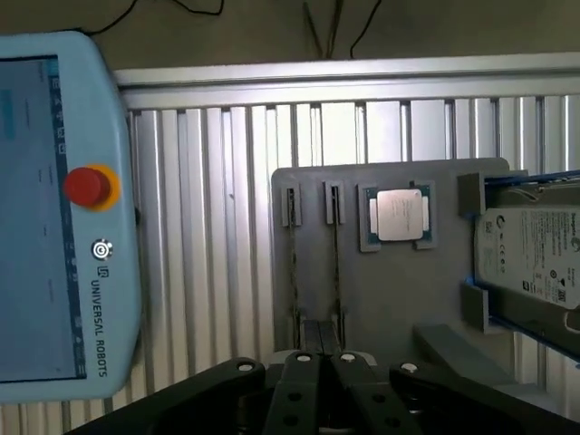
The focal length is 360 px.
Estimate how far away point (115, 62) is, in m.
1.183
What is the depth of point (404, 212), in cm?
29.8
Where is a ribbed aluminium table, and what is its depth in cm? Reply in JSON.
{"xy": [217, 227], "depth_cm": 32.5}
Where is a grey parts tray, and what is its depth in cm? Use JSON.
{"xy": [381, 299], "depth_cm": 31.3}
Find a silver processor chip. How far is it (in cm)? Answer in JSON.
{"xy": [399, 216], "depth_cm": 29.8}
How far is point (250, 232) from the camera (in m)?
0.324
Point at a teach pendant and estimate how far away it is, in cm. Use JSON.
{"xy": [54, 217], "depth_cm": 28.6}
